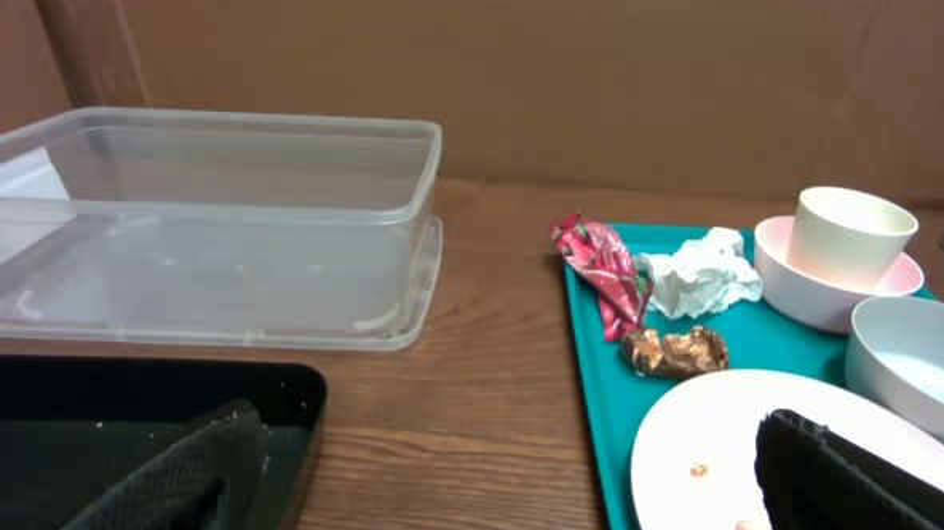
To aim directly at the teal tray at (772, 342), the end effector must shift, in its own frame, down.
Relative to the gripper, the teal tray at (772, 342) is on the right.
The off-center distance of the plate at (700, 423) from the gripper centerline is 10.7 centimeters to the right.
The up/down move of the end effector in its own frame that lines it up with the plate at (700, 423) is 14.7 centimeters down.
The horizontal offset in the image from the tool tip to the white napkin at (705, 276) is 14.1 centimeters to the right.
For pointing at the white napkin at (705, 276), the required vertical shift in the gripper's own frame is down.
